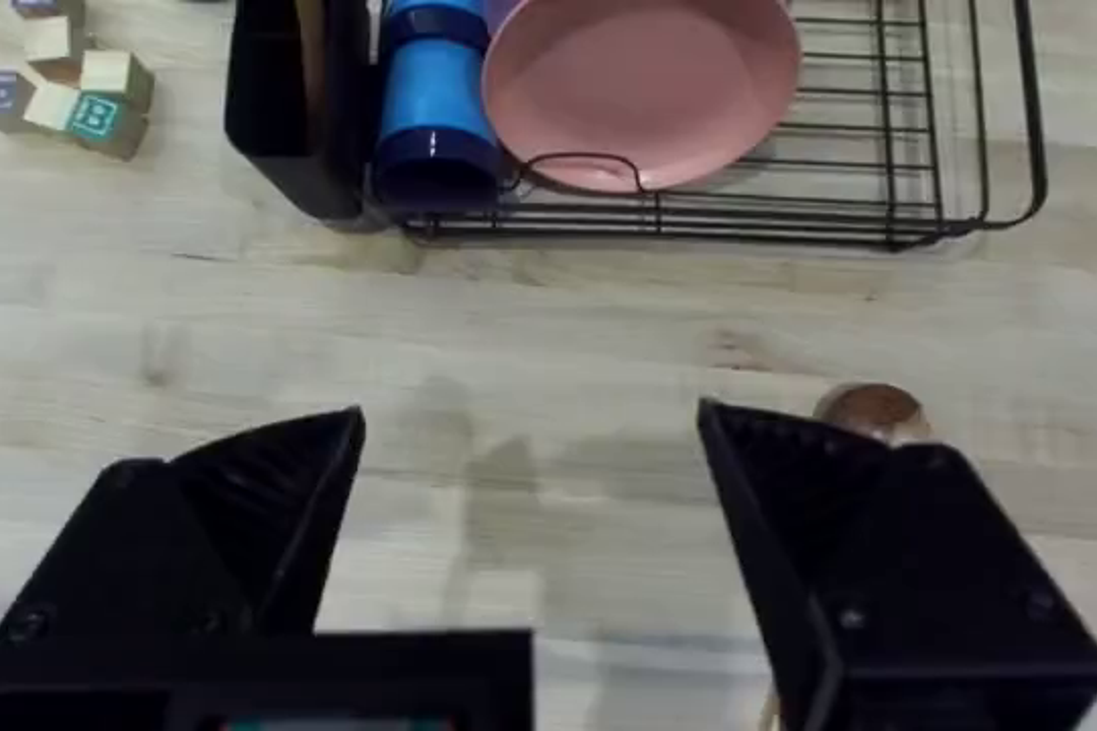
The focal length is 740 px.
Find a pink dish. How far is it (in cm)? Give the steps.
Pixel: (649, 82)
Opposite edges: (484, 96), (791, 96)
Apparent size = 791 - 484 = 307 px
Real size ≈ 17.4 cm
Distance = focal length · real size / apparent size = 740 · 17.4 / 307 = 41.9 cm
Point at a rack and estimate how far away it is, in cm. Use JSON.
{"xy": [866, 175], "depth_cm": 52.3}
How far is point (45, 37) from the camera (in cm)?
49.7
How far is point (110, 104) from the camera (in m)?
0.489
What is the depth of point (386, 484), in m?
0.477
